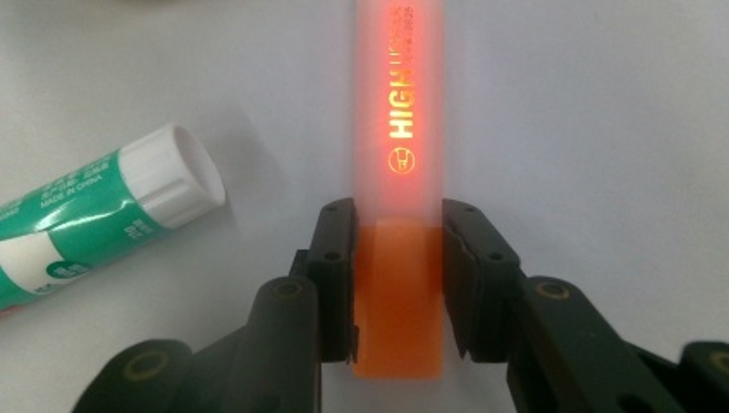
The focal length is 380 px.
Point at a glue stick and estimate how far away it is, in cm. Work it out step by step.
Location: (150, 186)
Edges: (74, 172), (117, 256)
Size in the image = √((117 − 74)² + (256 − 172)²) = 94 px
Physical size ≈ 2.3 cm
Distance = focal length × physical size / size in the image = 380 × 2.3 / 94 = 9.3 cm
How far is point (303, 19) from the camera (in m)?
0.12
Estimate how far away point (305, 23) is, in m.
0.12
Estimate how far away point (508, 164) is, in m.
0.11
